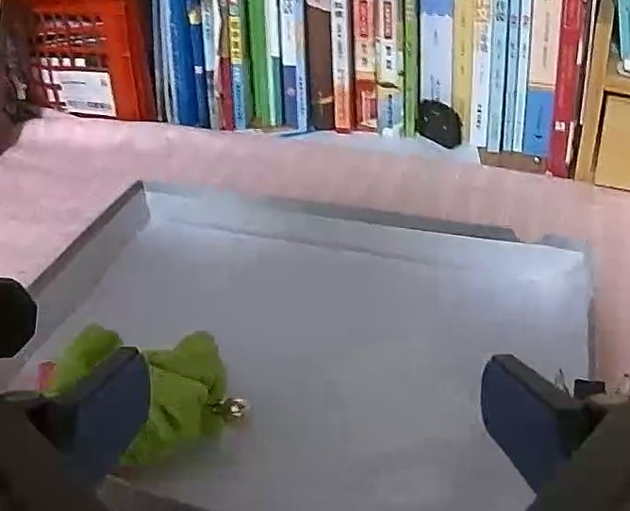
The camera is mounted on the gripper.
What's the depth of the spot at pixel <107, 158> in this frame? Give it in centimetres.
56
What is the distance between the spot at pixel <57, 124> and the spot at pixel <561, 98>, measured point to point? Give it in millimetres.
426
